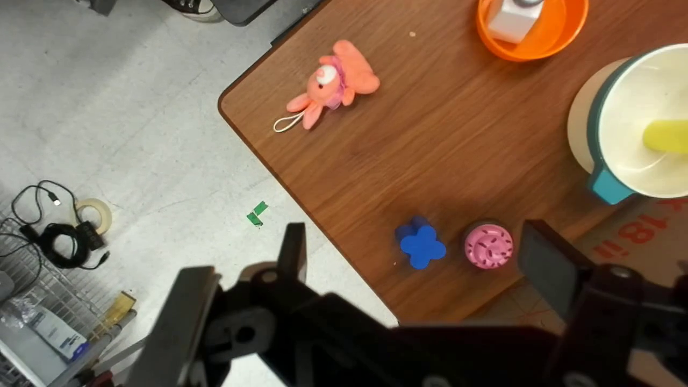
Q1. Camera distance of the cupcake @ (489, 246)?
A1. 14 in

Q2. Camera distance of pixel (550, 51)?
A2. 13 in

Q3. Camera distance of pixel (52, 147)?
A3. 44 in

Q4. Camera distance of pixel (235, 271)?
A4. 47 in

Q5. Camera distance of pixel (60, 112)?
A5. 43 in

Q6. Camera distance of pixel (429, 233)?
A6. 14 in

